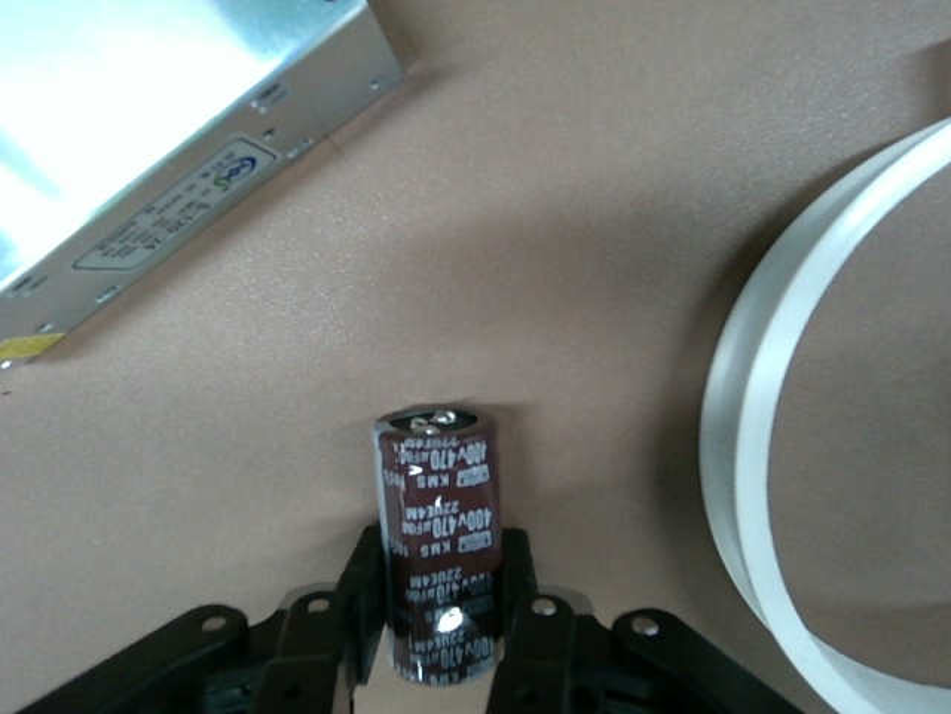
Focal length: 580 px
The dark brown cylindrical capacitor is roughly 2.9 cm across.
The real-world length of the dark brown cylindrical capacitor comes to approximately 6.5 cm.
